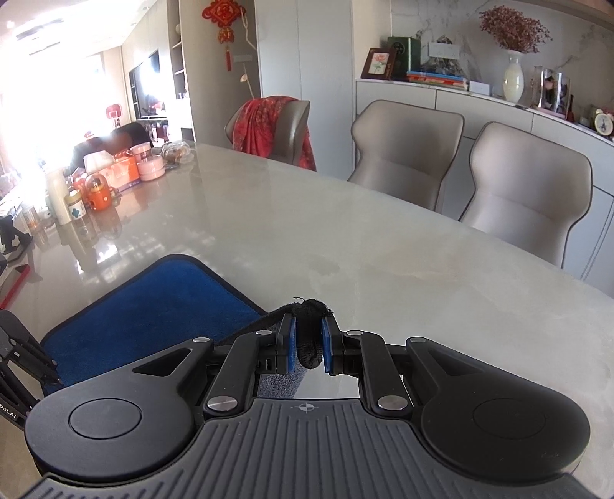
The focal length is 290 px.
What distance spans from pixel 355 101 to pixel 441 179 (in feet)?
2.151

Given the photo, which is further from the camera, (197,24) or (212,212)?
(197,24)

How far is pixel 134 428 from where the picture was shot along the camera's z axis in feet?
0.132

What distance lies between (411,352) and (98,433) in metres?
0.084

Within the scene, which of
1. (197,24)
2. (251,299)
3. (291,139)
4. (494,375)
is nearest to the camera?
(494,375)

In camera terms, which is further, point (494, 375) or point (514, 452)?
point (494, 375)

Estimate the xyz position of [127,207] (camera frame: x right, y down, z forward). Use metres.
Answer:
(-0.447, -0.116, 0.597)

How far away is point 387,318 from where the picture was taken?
0.300 m

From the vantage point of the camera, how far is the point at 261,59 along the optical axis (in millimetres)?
1548

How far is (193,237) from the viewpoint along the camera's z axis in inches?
18.03

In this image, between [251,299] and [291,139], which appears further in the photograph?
[291,139]

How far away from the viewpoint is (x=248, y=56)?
267.9 cm

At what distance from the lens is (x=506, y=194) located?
788mm

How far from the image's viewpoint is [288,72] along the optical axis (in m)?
1.457

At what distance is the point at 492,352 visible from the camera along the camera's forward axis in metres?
0.245

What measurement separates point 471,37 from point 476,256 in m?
1.336

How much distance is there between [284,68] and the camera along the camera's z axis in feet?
4.812

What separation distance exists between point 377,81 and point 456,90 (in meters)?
0.384

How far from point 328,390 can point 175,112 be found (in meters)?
3.639

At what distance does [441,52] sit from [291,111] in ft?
2.930

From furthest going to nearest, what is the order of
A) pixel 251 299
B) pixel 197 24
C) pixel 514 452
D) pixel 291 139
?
pixel 197 24 > pixel 291 139 > pixel 251 299 > pixel 514 452

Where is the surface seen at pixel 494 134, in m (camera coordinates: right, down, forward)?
(0.620, -0.402, 0.756)

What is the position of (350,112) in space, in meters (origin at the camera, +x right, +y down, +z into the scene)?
(0.209, -0.721, 1.322)
